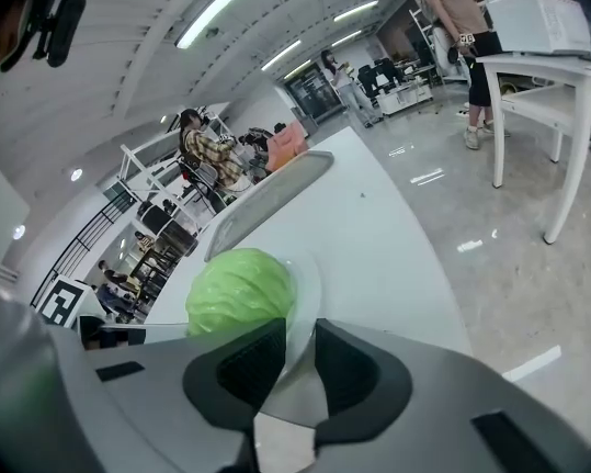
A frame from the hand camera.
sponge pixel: No sponge in view.
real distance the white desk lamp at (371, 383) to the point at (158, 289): Can't see any white desk lamp.
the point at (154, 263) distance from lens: 349.0 cm.
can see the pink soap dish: No.
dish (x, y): (306, 294)
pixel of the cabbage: (236, 290)
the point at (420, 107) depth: 201.0 cm.
